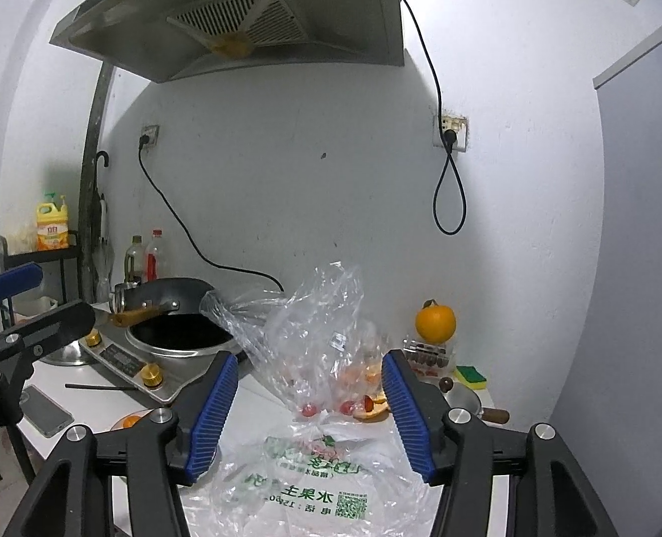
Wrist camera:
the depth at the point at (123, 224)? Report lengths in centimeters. Depth: 99 centimeters.
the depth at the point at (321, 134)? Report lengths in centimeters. Depth: 79 centimeters.
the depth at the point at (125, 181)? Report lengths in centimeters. Depth: 97 centimeters.
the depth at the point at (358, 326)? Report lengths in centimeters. Depth: 59 centimeters.
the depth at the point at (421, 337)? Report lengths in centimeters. Depth: 69 centimeters.
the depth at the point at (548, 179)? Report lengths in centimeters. Depth: 66 centimeters.
